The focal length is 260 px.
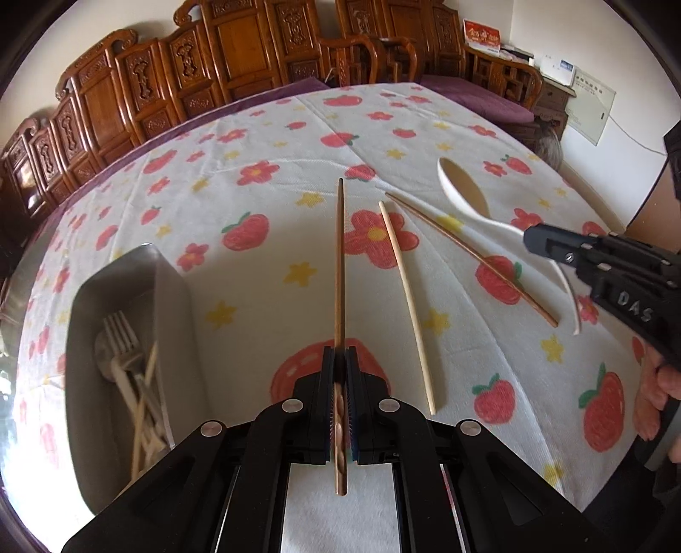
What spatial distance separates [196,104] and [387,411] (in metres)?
1.286

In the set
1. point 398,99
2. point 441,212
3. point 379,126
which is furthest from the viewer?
point 398,99

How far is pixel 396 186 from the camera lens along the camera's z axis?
26.2 cm

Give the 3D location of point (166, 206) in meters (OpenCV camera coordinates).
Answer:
(-0.235, -0.111, 0.284)

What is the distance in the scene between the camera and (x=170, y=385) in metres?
0.120

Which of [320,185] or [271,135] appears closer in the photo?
[320,185]

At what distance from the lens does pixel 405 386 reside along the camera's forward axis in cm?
15.9

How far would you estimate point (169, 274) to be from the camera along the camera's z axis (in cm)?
17.3

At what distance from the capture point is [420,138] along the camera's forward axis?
0.325 m

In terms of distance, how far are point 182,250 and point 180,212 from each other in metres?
0.073

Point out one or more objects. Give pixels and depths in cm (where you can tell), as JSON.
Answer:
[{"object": "bin", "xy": [170, 306], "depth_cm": 15.9}, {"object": "dark chopstick", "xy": [339, 272]}, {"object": "pale chopstick", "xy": [410, 306], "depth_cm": 18.7}, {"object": "fork", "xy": [121, 340], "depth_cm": 17.0}]

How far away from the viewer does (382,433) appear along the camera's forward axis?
0.072 m

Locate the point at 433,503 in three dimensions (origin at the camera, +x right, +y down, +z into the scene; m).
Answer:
(0.021, 0.048, 0.041)

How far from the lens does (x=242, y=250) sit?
228mm

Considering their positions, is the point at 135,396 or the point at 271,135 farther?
the point at 271,135

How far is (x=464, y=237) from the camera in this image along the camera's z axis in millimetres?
221

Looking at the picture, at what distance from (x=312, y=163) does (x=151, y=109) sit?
110.4cm

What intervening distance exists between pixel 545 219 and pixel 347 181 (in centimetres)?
24.3
